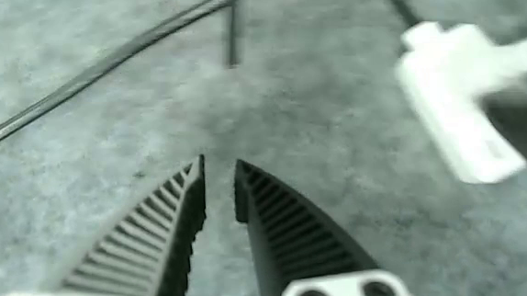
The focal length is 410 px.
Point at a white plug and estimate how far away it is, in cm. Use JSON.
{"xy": [454, 67], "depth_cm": 13.7}
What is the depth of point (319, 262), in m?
0.082
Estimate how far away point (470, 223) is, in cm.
14.8
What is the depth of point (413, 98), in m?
0.152
